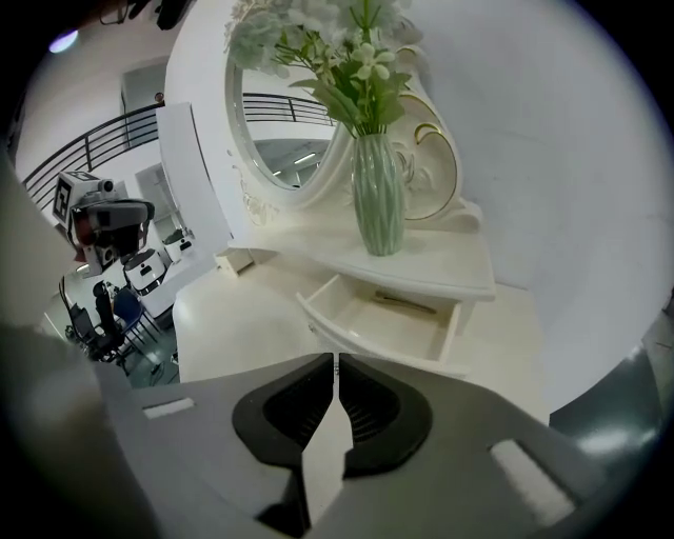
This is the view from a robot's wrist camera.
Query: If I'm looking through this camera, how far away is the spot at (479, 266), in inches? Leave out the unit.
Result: 5
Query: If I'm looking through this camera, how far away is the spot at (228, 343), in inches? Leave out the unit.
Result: 10
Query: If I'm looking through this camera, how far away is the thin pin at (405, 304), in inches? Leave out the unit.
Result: 8
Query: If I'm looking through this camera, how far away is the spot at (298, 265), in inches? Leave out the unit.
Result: 17
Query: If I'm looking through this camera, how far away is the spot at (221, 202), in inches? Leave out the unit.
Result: 34
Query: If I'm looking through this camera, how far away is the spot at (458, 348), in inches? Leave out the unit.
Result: 6
